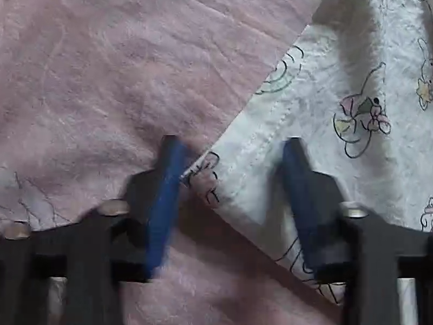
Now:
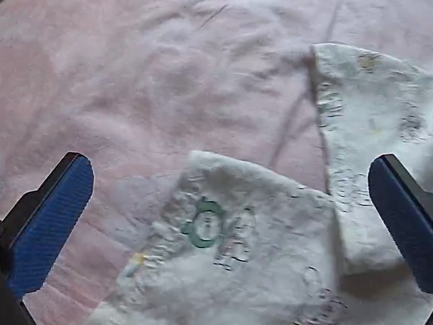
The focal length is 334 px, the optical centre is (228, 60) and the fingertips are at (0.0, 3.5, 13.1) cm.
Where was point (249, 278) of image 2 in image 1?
[386, 32]
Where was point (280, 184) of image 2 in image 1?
out of view
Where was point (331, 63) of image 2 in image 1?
out of view
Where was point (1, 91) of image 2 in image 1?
out of view
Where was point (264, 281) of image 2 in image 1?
[395, 37]
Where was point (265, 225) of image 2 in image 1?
out of view
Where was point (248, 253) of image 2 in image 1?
[382, 13]
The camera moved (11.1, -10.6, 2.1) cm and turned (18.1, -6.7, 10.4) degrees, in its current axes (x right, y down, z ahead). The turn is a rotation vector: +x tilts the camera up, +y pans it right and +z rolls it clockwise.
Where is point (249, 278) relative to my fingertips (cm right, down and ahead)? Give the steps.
Match in image 1: (386, 32)
Lens distortion: large, but it has little effect on this depth
With the camera's turn undone = (386, 32) rotated by (-18.1, 6.7, -10.4) degrees = (440, 106)
Shift in x = 440 - 249 = 191 px
Pixels from centre = 440 - 228 = 212 px
Depth = (focal length * move right - pixels from centre * move ahead) / shift = (334 * 11.1 - 212 * 2.1) / 191 = (3707.4 - 445.2) / 191 = 3262.2 / 191 = 17.1 cm
Right of the camera ~ 1.3 cm
Down from the camera ~ 13.2 cm
From the fingertips = (right, down, depth) - fingertips = (1.3, 13.2, 17.1) - (0.0, 3.5, 13.1) = (1.3, 9.7, 4.0) cm
Between the fingers? no
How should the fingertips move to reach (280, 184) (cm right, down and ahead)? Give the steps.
Match in image 1: out of view, so can't triangulate
Estimated depth ~ 20.8 cm
Right of the camera ~ 3.4 cm
Down from the camera ~ 8.2 cm
From the fingertips = (right, down, depth) - fingertips = (3.4, 8.2, 20.8) - (0.0, 3.5, 13.1) = (3.4, 4.7, 7.7) cm
Between the fingers? no
